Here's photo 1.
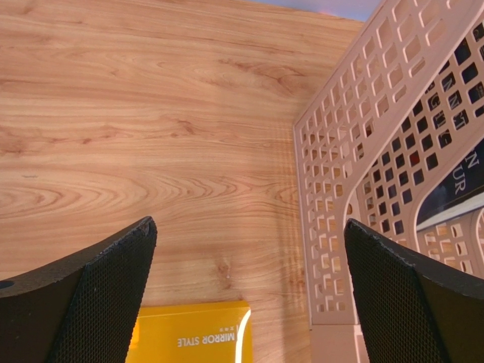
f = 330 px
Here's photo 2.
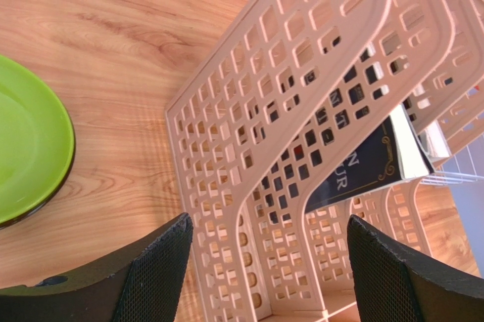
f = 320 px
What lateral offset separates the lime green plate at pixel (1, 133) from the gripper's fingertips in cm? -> Left 21.8 centimetres.
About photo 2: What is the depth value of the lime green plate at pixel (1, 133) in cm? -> 25.7 centimetres.
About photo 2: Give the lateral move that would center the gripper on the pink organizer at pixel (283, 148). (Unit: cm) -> Right 0.9 centimetres.
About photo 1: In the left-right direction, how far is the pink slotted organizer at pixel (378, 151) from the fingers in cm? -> Right 9.6 centimetres.
